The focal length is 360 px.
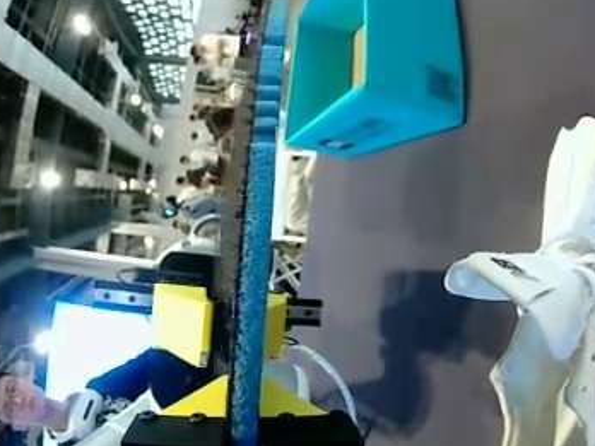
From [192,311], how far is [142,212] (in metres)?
7.52

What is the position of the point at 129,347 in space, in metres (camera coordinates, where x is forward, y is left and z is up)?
(1.636, 0.861, -0.647)

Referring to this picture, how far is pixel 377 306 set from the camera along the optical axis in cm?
55.4

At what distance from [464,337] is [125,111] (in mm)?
8200

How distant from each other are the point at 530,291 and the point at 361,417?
1.619 ft

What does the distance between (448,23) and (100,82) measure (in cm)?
830.0

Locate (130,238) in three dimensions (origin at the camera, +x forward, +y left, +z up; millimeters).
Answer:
(6768, 3377, -288)

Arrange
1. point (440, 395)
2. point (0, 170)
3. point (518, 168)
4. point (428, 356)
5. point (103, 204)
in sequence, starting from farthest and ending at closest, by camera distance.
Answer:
point (103, 204)
point (0, 170)
point (428, 356)
point (440, 395)
point (518, 168)

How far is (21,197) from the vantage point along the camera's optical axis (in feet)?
16.78

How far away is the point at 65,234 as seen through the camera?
631.1 cm

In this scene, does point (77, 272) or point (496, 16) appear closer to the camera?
point (496, 16)

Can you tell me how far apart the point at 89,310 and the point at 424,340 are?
182.4cm

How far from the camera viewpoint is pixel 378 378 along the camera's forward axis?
0.50 m

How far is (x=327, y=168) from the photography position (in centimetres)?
85.4

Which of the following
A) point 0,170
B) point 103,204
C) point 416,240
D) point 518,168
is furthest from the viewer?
point 103,204

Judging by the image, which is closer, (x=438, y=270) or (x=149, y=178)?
(x=438, y=270)

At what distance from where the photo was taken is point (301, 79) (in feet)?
2.34

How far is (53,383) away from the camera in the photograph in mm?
1448

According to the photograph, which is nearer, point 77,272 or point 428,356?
point 428,356

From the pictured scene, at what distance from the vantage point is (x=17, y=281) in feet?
16.68

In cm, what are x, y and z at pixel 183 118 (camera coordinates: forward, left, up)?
(693.9, 228.1, 218.3)

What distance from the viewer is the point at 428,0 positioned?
376mm

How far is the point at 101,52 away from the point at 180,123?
8.498 ft
